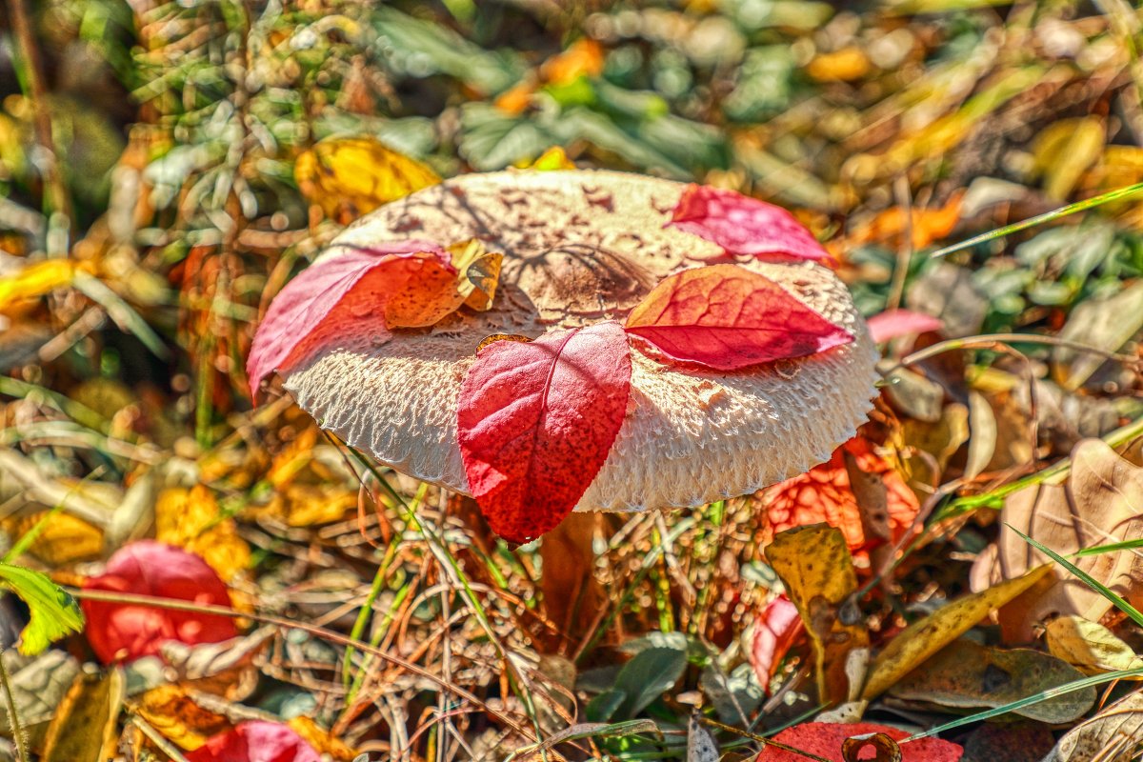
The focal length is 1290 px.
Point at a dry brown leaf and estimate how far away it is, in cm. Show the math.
Pixel: (939, 631)
Opposite edges: (862, 693), (1047, 566)
Apparent span = √((1047 − 862)² + (693 − 566)²) = 224 px
Actual span ≈ 5.5 cm
Distance = focal length × actual span ÷ apparent span = 1290 × 5.5 ÷ 224 = 31.7 cm
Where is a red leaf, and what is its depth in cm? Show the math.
Pixel: (730, 320)
Opposite edges: (631, 310), (852, 338)
Apparent span = √((852 − 631)² + (338 − 310)²) = 223 px
Actual span ≈ 5.1 cm
Distance = focal length × actual span ÷ apparent span = 1290 × 5.1 ÷ 223 = 29.5 cm
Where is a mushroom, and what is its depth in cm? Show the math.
Pixel: (589, 285)
Opposite edges: (324, 257), (872, 394)
Apparent span = √((872 − 324)² + (394 − 257)²) = 565 px
Actual span ≈ 13.1 cm
Distance = focal length × actual span ÷ apparent span = 1290 × 13.1 ÷ 565 = 29.9 cm
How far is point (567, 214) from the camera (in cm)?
34.8
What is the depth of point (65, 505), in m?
0.40
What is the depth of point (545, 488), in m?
0.27
